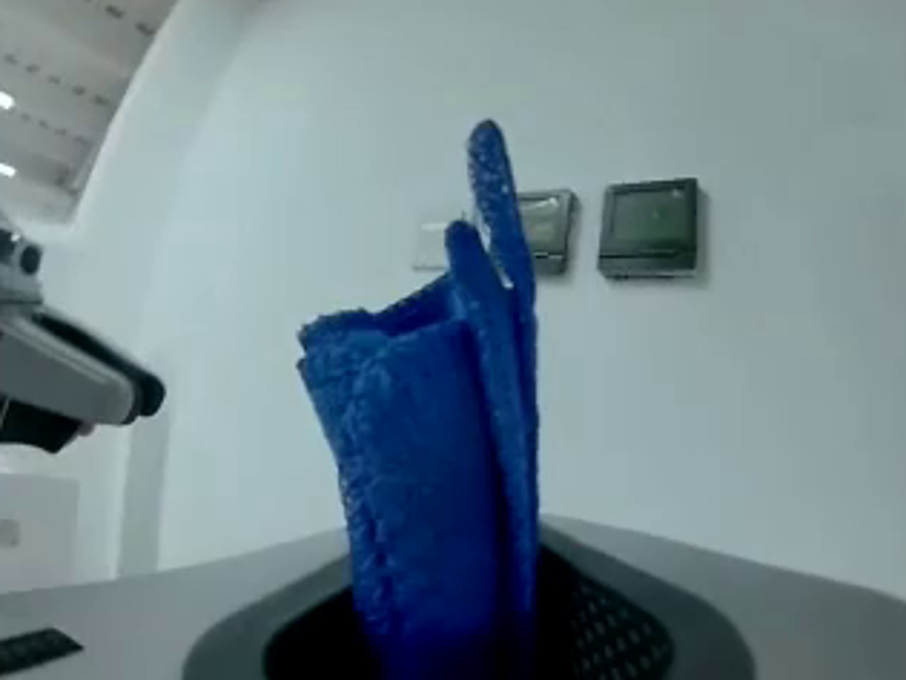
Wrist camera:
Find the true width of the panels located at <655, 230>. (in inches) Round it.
3 inches
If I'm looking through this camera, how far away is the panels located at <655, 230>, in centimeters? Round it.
36 centimeters
